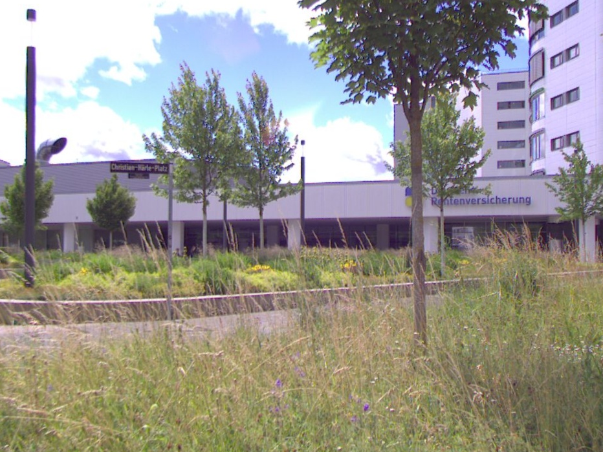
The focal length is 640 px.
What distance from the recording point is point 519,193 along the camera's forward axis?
4122 centimetres

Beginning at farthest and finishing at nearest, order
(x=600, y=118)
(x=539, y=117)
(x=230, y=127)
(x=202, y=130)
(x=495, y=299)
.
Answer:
(x=539, y=117)
(x=600, y=118)
(x=230, y=127)
(x=202, y=130)
(x=495, y=299)

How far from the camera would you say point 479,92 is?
18.9 ft

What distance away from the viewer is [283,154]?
23.2 metres

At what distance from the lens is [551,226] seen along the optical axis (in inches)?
1674

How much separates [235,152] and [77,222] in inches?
1464

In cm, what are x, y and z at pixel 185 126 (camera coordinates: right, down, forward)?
(-361, -296, 1994)

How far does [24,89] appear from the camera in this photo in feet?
44.6

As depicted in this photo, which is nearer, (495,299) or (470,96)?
(470,96)

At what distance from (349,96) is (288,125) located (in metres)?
17.5

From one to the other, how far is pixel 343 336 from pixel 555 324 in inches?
99.0

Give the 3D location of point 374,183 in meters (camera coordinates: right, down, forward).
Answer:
(5.05, -2.81, 44.12)

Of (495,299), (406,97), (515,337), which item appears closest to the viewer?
(406,97)

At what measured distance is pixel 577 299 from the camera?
7.65 meters

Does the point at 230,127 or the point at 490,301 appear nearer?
the point at 490,301

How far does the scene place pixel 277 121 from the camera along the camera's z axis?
75.5ft

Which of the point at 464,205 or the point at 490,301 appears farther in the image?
the point at 464,205

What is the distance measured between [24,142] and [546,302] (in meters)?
10.7

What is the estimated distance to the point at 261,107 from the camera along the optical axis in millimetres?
23270

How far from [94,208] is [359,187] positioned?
17.7 metres

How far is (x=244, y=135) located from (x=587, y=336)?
1548 centimetres

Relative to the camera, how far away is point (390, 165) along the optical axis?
70.7 ft

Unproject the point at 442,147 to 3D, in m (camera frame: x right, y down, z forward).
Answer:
(4.59, -2.47, 21.04)
